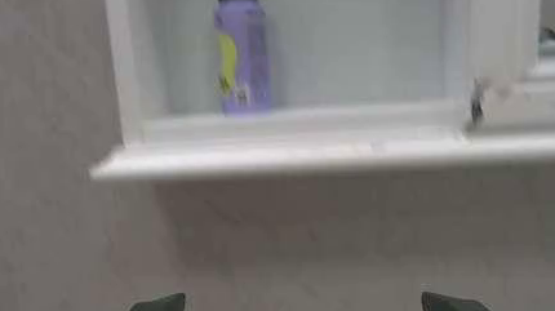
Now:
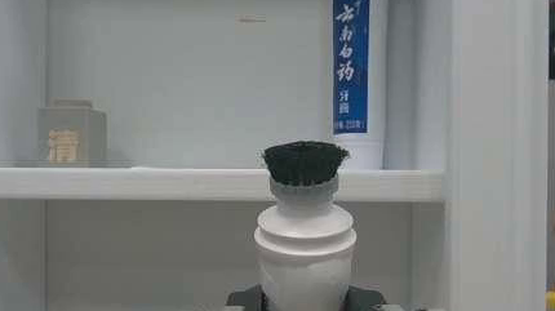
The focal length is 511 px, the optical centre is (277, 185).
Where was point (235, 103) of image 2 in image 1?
out of view
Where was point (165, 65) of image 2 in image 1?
out of view
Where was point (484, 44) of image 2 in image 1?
out of view
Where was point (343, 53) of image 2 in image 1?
out of view
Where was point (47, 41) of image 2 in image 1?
out of view
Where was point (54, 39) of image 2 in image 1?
out of view
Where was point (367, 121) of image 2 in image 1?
out of view
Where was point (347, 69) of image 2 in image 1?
out of view
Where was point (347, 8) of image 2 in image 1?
out of view
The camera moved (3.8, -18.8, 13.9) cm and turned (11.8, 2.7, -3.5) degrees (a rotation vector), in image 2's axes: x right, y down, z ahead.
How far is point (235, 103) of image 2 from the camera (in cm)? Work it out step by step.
Same point in image 1: out of view, so can't triangulate
Depth ~ 36.2 cm
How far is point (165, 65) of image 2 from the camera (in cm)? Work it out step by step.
Same point in image 1: out of view, so can't triangulate
Depth ~ 36.4 cm
